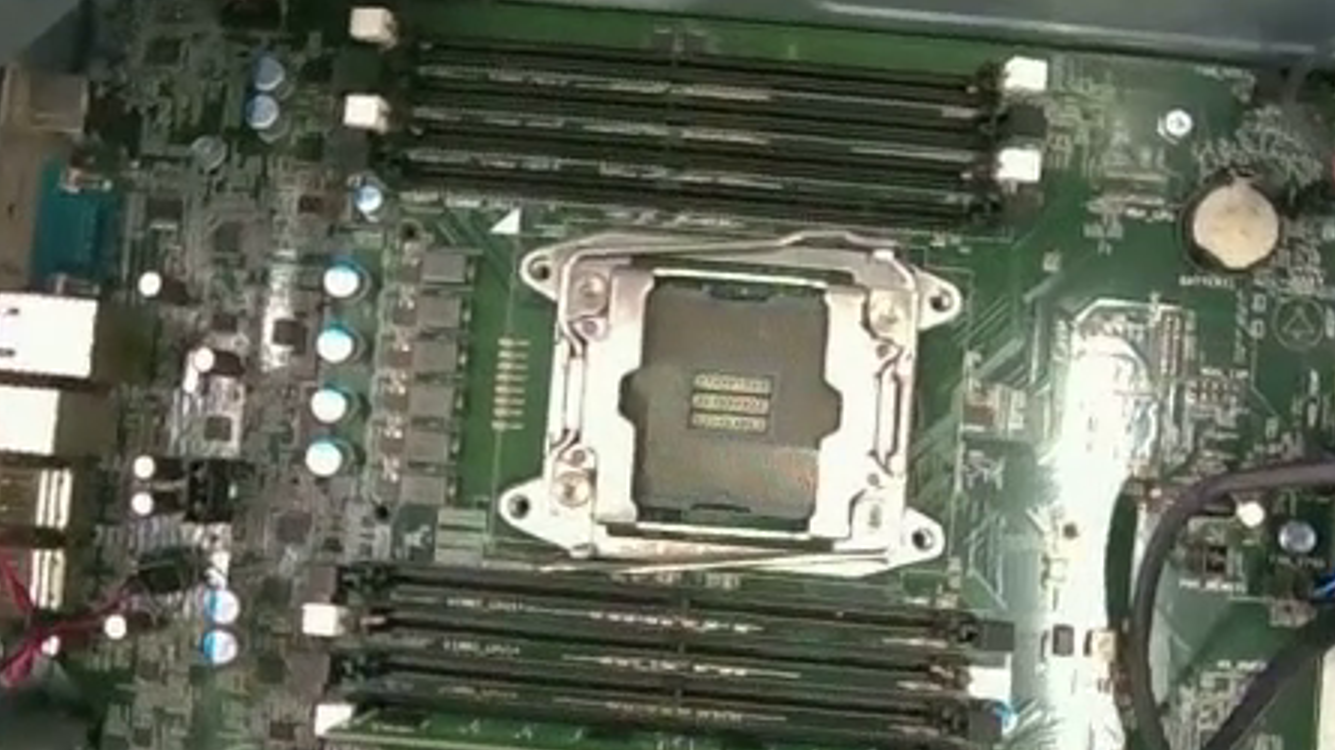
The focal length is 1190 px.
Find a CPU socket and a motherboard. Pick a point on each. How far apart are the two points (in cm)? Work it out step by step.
CPU socket: at (733, 388), depth ≈ 27.7 cm
Motherboard: at (637, 409), depth ≈ 27.7 cm
Gap in the image plane ≈ 2.3 cm
Depth gap = 27.7 - 27.7 = 0.0 cm
Total distance = √(gap in the image plane² + depth gap²) = √(2.3² + 0.0²) = 2.3 cm
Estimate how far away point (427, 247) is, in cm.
28.1
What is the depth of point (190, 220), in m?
0.283
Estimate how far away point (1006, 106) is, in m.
0.267
